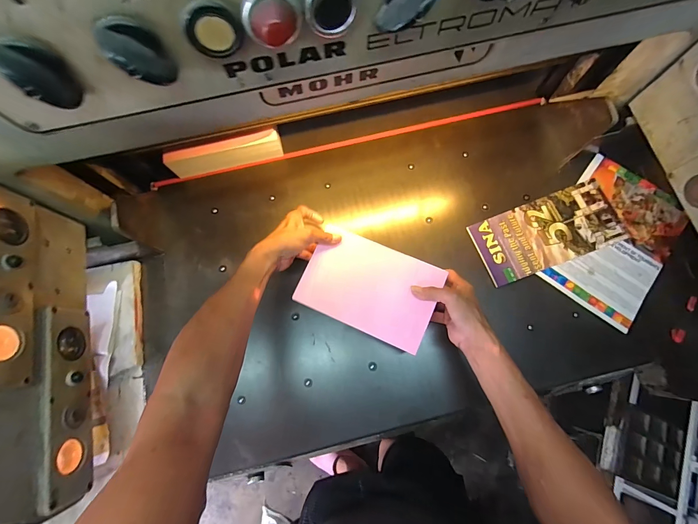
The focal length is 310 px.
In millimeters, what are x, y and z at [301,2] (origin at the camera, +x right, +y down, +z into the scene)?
(-29, -158, 191)

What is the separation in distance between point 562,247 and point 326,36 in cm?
57.5

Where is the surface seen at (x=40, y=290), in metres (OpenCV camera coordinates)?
(-0.395, 0.036, 0.401)

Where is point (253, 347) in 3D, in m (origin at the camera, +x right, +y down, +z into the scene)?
(-0.177, 0.157, 0.577)

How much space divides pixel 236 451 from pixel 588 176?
828 millimetres

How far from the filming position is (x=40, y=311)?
389 mm

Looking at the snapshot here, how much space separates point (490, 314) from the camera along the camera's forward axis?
565 millimetres

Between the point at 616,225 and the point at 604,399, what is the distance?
1.066 m

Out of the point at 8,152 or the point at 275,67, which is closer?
the point at 275,67

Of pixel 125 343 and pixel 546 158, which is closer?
pixel 125 343

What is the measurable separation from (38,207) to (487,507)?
1571 millimetres

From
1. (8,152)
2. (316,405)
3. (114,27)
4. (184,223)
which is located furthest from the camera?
(184,223)

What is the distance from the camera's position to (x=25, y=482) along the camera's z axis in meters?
0.343

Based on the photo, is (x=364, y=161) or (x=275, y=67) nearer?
(x=275, y=67)

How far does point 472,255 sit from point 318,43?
47.0 centimetres

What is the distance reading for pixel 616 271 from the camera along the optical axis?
58.2 centimetres

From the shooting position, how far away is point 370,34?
0.226 meters

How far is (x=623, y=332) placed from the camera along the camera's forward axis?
0.549 m

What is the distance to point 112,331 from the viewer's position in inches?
21.35

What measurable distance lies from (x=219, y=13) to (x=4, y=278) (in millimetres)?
387

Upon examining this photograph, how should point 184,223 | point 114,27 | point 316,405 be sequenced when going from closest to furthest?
point 114,27 < point 316,405 < point 184,223

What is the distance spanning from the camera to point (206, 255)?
605 millimetres

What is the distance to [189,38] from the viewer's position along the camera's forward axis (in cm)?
19.5
